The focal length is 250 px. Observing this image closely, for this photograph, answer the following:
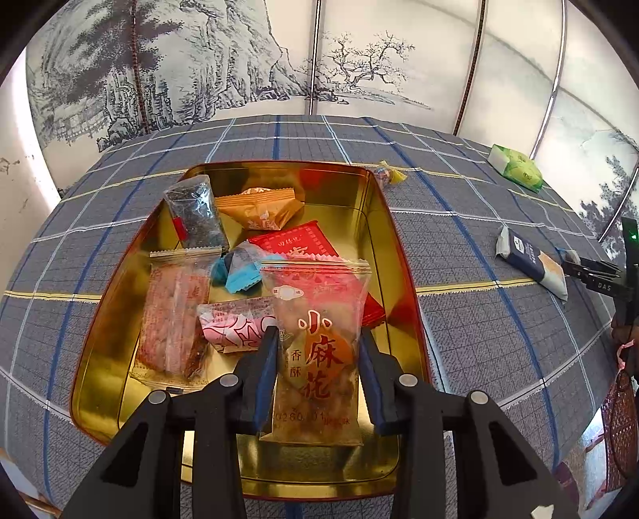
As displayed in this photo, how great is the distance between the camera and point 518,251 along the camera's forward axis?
215 millimetres

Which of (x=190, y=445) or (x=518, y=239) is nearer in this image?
(x=190, y=445)

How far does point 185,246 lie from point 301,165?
0.123 metres

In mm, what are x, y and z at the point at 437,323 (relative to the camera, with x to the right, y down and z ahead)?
(90, 47, 168)

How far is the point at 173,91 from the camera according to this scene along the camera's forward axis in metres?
0.472

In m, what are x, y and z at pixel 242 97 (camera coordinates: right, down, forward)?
(-0.211, -0.453, 0.551)

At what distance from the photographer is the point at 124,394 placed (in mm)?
105

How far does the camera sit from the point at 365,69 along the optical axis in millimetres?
538

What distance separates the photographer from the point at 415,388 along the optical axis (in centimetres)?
7.0

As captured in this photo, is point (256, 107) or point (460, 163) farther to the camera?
point (256, 107)

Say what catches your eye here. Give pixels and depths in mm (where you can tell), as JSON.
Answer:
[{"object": "dark packet", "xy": [196, 213], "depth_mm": 165}, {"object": "orange packet", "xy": [259, 209], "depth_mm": 197}, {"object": "red flat packet", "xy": [297, 245], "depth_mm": 190}, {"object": "long clear packet", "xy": [174, 323]}, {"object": "gold tin", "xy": [399, 255], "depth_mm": 144}]

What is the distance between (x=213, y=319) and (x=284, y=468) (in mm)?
92

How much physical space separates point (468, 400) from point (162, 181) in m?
0.384

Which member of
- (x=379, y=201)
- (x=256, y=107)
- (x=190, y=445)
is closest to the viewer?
(x=190, y=445)

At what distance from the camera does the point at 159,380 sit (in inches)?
4.42

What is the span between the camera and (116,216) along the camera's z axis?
0.229m

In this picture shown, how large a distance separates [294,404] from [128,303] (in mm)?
126

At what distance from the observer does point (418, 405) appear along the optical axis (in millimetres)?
62
